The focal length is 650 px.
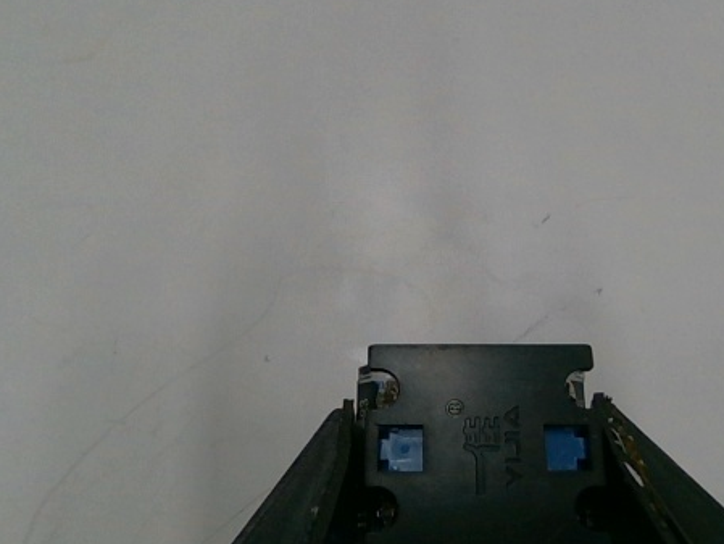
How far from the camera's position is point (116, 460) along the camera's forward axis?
159 millimetres

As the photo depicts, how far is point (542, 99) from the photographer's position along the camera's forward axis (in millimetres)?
211

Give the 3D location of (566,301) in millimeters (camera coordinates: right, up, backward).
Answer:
(58, -8, -178)

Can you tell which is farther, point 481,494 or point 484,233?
point 484,233

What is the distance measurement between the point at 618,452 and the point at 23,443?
5.59 inches

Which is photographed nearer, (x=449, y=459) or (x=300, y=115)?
(x=449, y=459)

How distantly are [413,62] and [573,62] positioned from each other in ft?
0.181

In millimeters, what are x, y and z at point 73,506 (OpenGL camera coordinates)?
(-68, -55, -154)

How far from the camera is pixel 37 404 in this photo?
6.51 inches

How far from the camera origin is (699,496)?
74 millimetres

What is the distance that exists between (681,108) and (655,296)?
0.073 metres

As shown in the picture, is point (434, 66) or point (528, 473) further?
point (434, 66)

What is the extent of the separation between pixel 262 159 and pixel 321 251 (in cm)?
3.7

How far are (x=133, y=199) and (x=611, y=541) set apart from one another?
0.160 meters

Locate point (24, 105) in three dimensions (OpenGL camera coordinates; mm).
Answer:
(-104, 51, -208)

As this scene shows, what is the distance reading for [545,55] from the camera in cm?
22.0

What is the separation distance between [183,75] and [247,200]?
0.175 feet

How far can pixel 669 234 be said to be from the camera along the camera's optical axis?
0.615ft

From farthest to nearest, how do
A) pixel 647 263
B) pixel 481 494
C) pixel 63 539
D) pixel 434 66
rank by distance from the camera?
pixel 434 66 → pixel 647 263 → pixel 63 539 → pixel 481 494

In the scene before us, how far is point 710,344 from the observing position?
0.563 ft

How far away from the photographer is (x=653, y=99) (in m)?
0.212

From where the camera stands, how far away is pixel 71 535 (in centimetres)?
15.1

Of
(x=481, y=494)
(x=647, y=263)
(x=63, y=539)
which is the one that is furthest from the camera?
(x=647, y=263)
